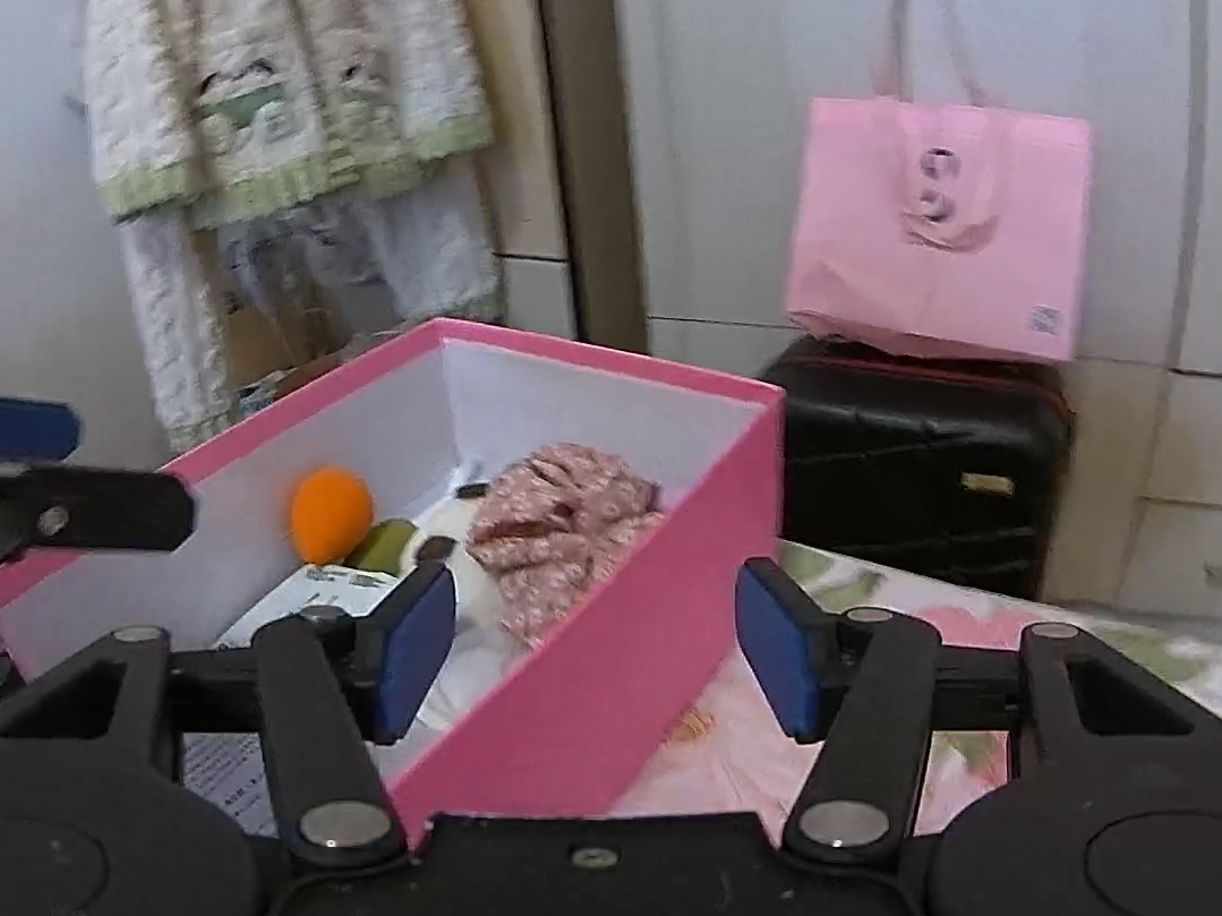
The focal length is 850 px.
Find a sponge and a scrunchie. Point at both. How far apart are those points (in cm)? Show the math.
Sponge: at (331, 512), depth ≈ 37.6 cm
Scrunchie: at (569, 518), depth ≈ 33.5 cm
Difference across the image ≈ 11.2 cm
Depth difference = 37.6 − 33.5 = 4.1 cm
Straight-line distance = √(difference across the image² + depth difference²) = √(11.2² + 4.1²) = 11.9 cm
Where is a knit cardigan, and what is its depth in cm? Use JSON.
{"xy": [274, 8], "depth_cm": 91.6}
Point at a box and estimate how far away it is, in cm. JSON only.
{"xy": [637, 642], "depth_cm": 27.9}
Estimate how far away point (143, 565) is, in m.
0.324
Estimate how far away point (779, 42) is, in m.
0.913
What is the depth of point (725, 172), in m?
1.015
